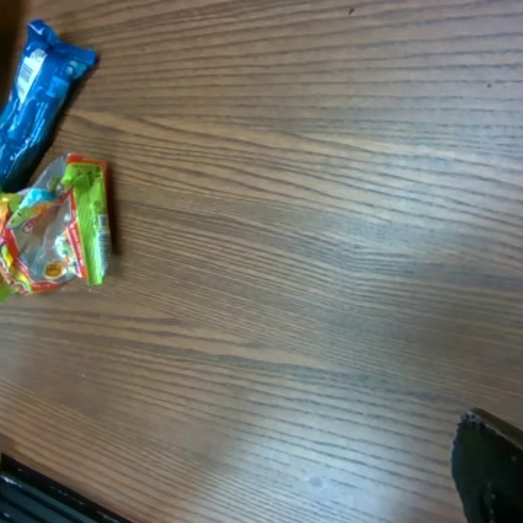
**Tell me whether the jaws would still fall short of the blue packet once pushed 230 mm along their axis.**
yes

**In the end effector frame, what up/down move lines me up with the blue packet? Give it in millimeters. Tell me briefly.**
Offset is 57 mm up.

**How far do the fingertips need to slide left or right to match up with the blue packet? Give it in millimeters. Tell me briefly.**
From here, 142 mm left.

